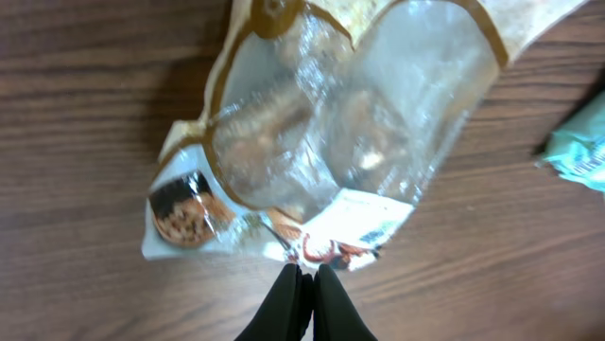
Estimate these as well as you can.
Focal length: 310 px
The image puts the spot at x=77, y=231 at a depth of 159 millimetres.
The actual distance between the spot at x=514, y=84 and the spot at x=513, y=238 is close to 127 millimetres.
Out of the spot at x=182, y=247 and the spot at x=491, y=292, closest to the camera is the spot at x=182, y=247.
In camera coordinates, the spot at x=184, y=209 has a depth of 125 millimetres.
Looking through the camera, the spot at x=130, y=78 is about 129 millimetres away.
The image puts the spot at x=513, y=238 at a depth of 233 millimetres.
